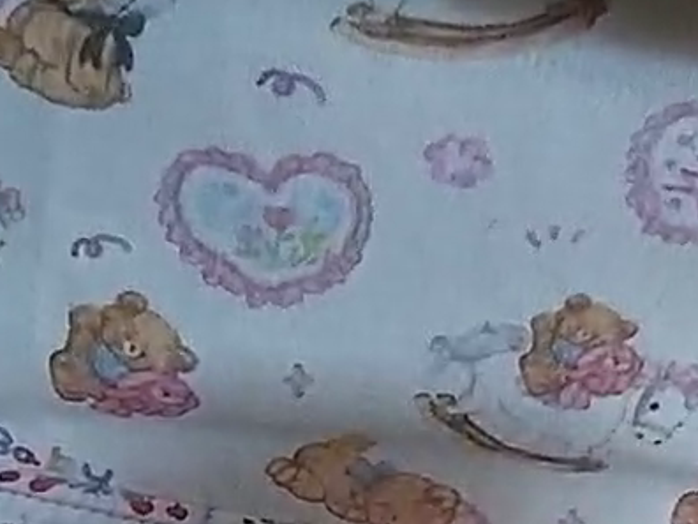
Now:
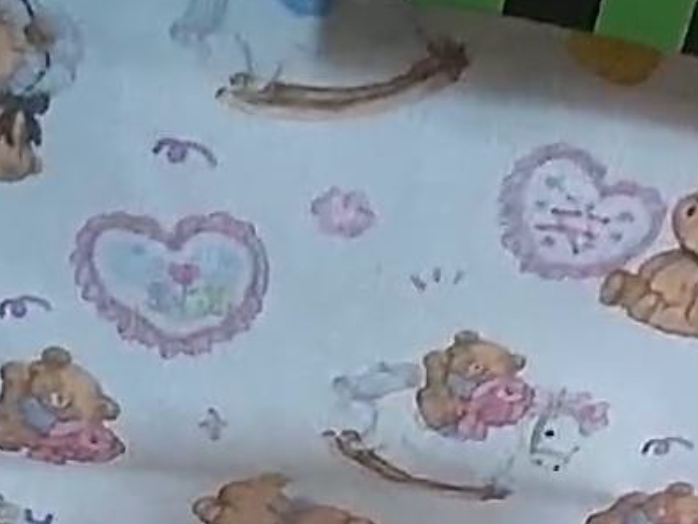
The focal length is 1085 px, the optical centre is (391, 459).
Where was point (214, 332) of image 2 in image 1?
[307, 282]
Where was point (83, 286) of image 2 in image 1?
[167, 227]
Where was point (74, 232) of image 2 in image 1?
[162, 167]
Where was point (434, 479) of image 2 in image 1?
[529, 448]
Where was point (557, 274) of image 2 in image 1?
[680, 238]
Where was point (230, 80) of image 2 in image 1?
[347, 10]
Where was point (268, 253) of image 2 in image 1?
[373, 199]
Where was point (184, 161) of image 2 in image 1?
[290, 95]
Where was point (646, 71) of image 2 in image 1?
out of view
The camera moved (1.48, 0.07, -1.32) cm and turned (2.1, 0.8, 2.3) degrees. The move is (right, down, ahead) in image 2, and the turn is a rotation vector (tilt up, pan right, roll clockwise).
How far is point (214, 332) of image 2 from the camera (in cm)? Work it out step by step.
Match in image 1: (307, 282)
Lens distortion: small
Corrected for the turn = (307, 282) rotated by (-2.1, -0.8, -2.3) degrees = (286, 326)
Disparity in x = 286 - 214 = 72 px
Pixels from centre = 286 - 391 = -105 px
Depth = (focal length * move right - pixels from centre * move ahead) / disparity = (1085 * 1.48 - (-105) * (-1.32)) / 72 = (1605.8 - 138.6) / 72 = 1467.2 / 72 = 20.4 cm
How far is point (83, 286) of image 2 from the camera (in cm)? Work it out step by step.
Match in image 1: (167, 227)
Lens distortion: too large to triangulate
Estimated depth ~ 19.6 cm
